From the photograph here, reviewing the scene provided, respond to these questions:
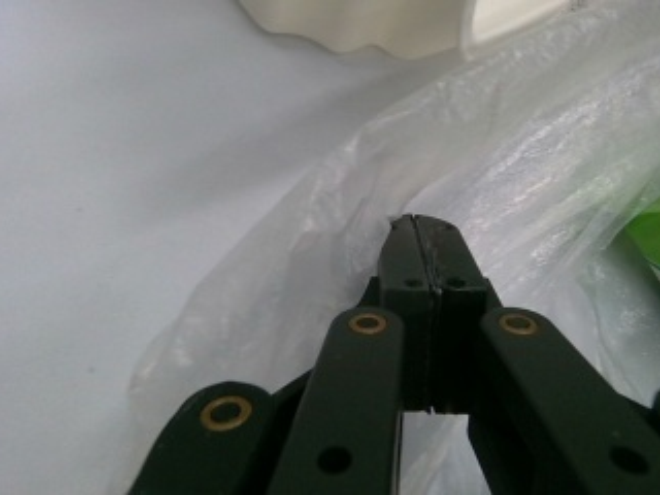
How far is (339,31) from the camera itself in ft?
0.41

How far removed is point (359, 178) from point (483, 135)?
44 mm

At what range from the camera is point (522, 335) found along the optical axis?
0.07 metres

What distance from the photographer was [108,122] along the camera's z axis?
0.11m

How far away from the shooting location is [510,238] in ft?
0.35

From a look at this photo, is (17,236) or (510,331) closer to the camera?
(510,331)

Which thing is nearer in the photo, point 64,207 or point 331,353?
point 331,353

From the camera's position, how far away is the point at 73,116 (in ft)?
0.36

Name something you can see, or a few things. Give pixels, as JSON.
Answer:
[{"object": "bag film", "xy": [510, 176]}]

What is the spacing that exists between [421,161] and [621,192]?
7.1 centimetres

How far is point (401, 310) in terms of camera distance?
0.08 meters

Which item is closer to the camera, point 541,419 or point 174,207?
point 541,419

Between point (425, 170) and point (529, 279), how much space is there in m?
0.04

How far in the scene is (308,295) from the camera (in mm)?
90

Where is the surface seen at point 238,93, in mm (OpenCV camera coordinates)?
(-24, -41, 123)

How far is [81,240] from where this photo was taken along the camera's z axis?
101mm

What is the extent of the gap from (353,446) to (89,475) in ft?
0.20

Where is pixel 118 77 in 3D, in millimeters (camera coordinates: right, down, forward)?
(-53, -43, 118)
